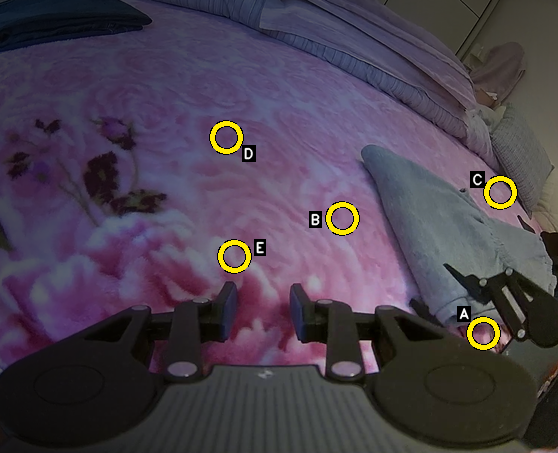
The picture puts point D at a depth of 273 mm.
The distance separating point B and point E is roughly 125 mm.
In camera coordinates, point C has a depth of 787 mm.
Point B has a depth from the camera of 264 mm.
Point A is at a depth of 251 mm.
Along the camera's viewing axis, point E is 182 mm out.
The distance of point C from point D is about 1004 mm.
